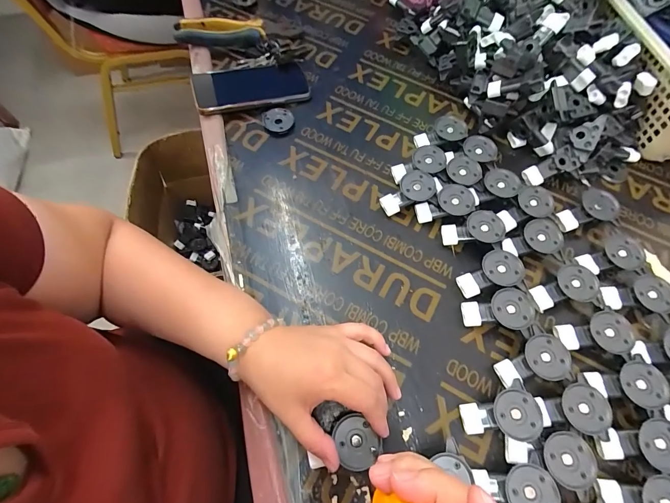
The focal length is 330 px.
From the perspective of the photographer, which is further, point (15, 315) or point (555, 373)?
point (555, 373)

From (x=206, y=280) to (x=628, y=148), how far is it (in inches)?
22.44

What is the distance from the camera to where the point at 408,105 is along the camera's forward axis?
19.53 inches

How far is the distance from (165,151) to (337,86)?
16.42 inches

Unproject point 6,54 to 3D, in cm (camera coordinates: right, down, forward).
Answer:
(-124.6, -74.8, 125.7)

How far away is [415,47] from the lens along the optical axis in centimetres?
53.2

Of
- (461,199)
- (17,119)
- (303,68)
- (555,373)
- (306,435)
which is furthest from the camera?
(17,119)

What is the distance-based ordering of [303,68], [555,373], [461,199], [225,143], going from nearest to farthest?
[555,373], [461,199], [225,143], [303,68]

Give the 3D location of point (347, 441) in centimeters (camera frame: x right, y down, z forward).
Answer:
(1.1, 16.7, 29.2)

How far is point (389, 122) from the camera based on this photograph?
1.578ft

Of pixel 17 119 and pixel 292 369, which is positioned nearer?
pixel 292 369

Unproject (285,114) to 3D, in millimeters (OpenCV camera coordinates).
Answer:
(-70, -194, 467)

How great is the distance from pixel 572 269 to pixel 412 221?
7.18 inches

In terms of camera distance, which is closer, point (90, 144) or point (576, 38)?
point (576, 38)

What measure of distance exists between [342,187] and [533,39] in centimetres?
32.4

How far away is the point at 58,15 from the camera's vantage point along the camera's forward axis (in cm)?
87.4

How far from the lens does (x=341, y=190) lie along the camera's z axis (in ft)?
1.414

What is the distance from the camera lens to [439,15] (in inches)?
20.36

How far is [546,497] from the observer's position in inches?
10.87

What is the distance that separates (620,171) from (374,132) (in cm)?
34.1

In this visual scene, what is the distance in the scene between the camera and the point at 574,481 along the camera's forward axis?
283 millimetres

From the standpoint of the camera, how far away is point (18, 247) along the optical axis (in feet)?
0.834

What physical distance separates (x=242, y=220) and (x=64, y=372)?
0.761ft
